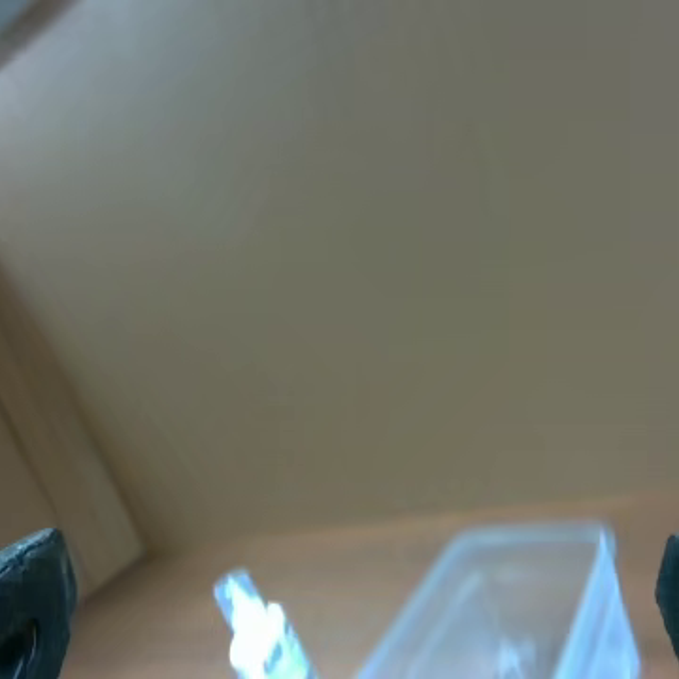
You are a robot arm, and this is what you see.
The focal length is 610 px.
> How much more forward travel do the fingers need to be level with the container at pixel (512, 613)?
Close to 278 millimeters.
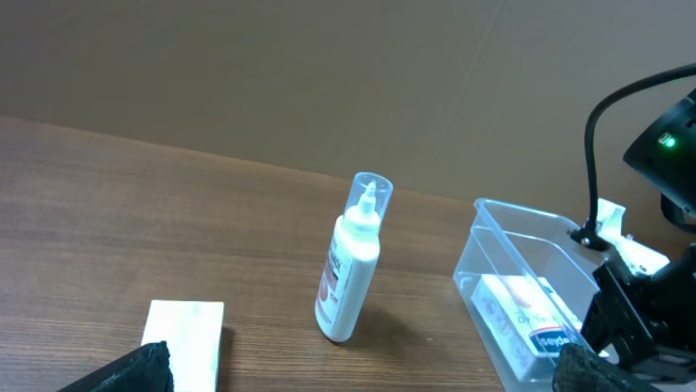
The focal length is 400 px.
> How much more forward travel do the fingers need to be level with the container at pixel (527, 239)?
Close to 338 millimeters.
